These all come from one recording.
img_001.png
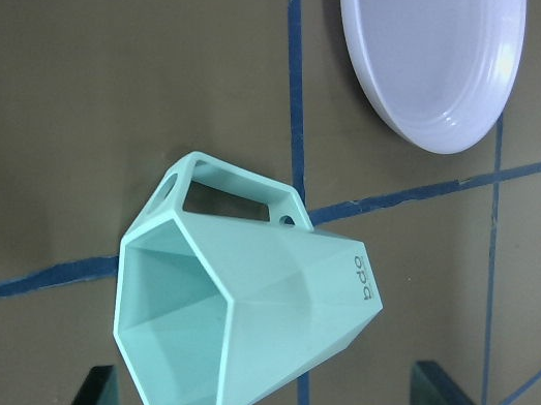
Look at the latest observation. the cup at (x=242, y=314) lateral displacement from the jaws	0.6 centimeters left.
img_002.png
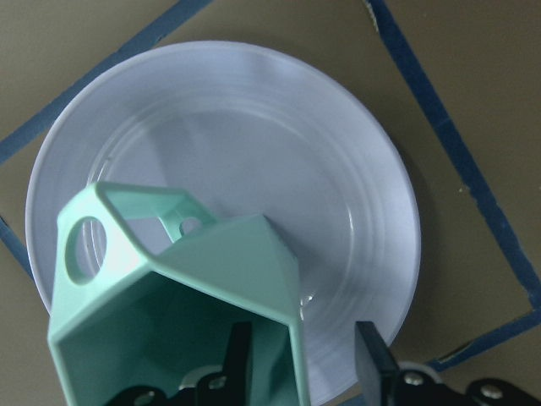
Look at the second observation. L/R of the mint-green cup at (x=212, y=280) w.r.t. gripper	Left.
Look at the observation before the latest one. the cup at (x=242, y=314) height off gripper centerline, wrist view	1.8 centimeters up.
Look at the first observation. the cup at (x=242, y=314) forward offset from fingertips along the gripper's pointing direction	0.6 centimeters.
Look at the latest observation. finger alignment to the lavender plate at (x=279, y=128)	0.9 centimeters left, 9.1 centimeters up.
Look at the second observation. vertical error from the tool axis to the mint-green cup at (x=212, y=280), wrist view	4.1 centimeters up.
